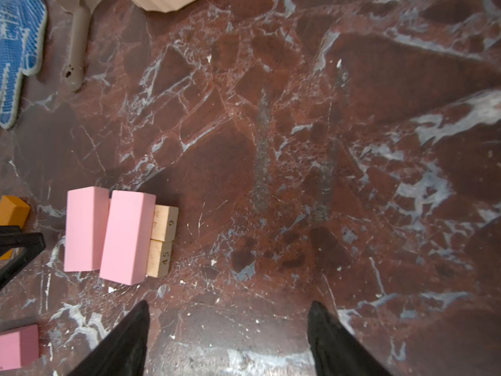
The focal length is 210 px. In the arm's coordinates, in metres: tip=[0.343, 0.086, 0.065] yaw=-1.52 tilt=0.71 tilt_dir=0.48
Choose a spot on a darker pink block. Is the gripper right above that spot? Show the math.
Darker pink block: pixel (9, 350)
Where the gripper would land: (252, 281)
Gap right in the picture ≈ -0.224 m
Gap up in the picture ≈ -0.067 m
Picture right, in the arm's axes = (cos(yaw), sin(yaw)) = (cos(-1.52), sin(-1.52)) = (0.051, -0.999)
Picture up, in the arm's axes = (-sin(yaw), cos(yaw)) = (0.999, 0.051)
Move = gap right × picture right + gap up × picture up = -0.224 × (0.051, -0.999) + (-0.067) × (0.999, 0.051) = (-0.078, 0.220) m
New position = tip + move = (0.343, 0.086) + (-0.078, 0.220) = (0.265, 0.306) m
Length of the move = √((-0.078)² + 0.220²) = 0.233 m
Lined up (within 0.02 m)? 0.233 ≥ 0.02, so no
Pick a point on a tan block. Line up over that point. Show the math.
Tan block: pixel (159, 251)
Where the gripper would land: (252, 281)
Gap right in the picture ≈ -0.066 m
Gap up in the picture ≈ 0.019 m
Picture right, in the arm's axes = (cos(yaw), sin(yaw)) = (cos(-1.52), sin(-1.52)) = (0.051, -0.999)
Picture up, in the arm's axes = (-sin(yaw), cos(yaw)) = (0.999, 0.051)
Move = gap right × picture right + gap up × picture up = -0.066 × (0.051, -0.999) + 0.019 × (0.999, 0.051) = (0.016, 0.067) m
New position = tip + move = (0.343, 0.086) + (0.016, 0.067) = (0.359, 0.153) m
Length of the move = √(0.016² + 0.067²) = 0.069 m
Lined up already (within 0.02 m)? 0.069 ≥ 0.02, so no
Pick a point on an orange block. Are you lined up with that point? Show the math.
Orange block: pixel (11, 213)
Where the gripper would land: (252, 281)
Gap right in the picture ≈ -0.248 m
Gap up in the picture ≈ 0.051 m
Picture right, in the arm's axes = (cos(yaw), sin(yaw)) = (cos(-1.52), sin(-1.52)) = (0.051, -0.999)
Picture up, in the arm's axes = (-sin(yaw), cos(yaw)) = (0.999, 0.051)
Move = gap right × picture right + gap up × picture up = -0.248 × (0.051, -0.999) + 0.051 × (0.999, 0.051) = (0.038, 0.250) m
New position = tip + move = (0.343, 0.086) + (0.038, 0.250) = (0.381, 0.336) m
Length of the move = √(0.038² + 0.250²) = 0.253 m
Lined up (within 0.02 m)? 0.253 ≥ 0.02, so no
